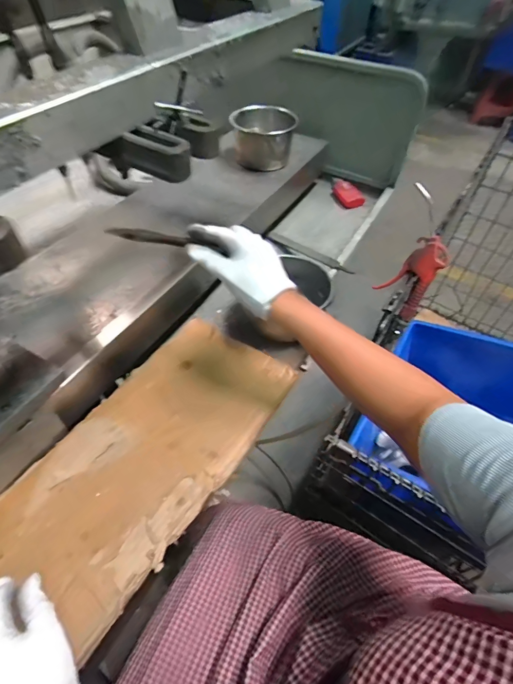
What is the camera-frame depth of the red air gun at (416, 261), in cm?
62.6
